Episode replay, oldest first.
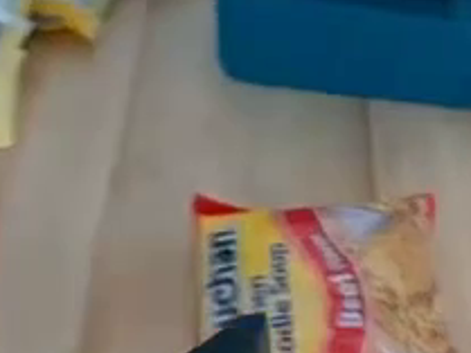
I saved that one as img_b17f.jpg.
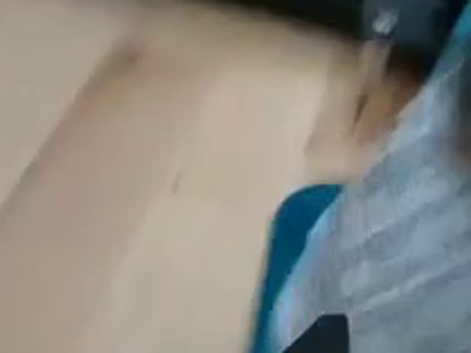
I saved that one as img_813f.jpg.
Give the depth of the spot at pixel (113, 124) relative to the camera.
about 27.9 cm
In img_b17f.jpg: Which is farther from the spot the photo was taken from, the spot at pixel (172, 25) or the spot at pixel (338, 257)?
the spot at pixel (172, 25)
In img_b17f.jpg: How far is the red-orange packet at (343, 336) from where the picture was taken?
about 27.8 cm
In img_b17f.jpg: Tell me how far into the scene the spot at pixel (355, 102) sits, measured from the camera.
about 43.9 cm
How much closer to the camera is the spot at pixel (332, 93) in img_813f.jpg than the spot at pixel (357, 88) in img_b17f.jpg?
13.4 cm
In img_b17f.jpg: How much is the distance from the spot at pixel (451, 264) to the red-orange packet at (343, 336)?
about 11.1 cm
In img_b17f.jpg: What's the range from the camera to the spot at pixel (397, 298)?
about 29.0 cm
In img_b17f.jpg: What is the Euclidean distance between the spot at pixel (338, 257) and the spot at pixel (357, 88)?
about 15.9 cm
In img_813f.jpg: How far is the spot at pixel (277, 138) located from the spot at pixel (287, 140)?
about 0.4 cm
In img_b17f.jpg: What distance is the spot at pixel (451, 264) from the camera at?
about 36.3 cm
